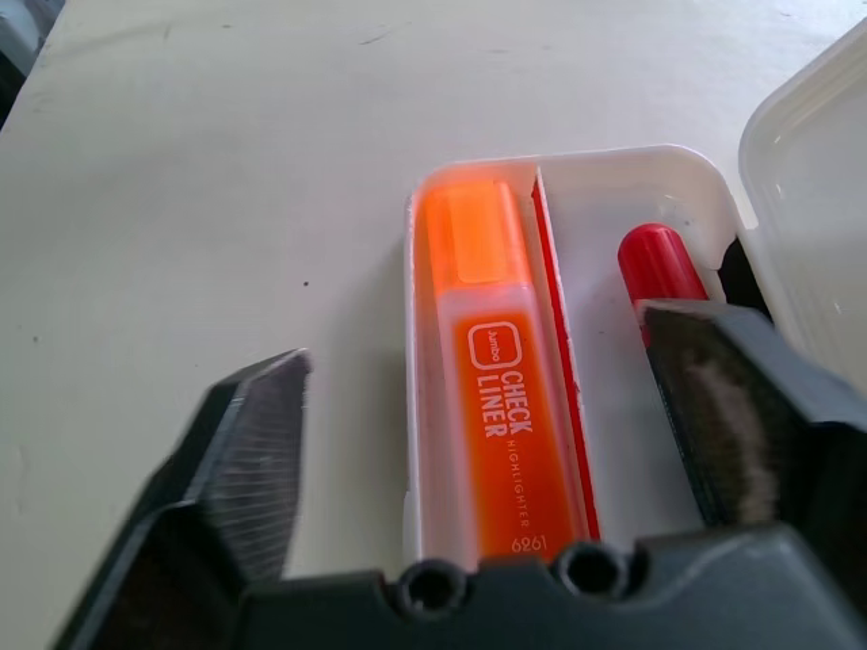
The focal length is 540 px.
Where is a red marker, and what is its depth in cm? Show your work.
Position in the image: (659, 266)
Endpoints: (623, 280), (688, 257)
Span in the image = √((688 - 623)² + (280 - 257)²) = 69 px
True span ≈ 1.7 cm
Depth = focal length · true span / span in the image = 540 · 1.7 / 69 = 13.3 cm
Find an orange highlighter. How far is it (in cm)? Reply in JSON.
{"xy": [493, 378], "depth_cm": 12.2}
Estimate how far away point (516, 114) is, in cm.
18.2
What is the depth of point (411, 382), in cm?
13.0
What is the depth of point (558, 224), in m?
0.156
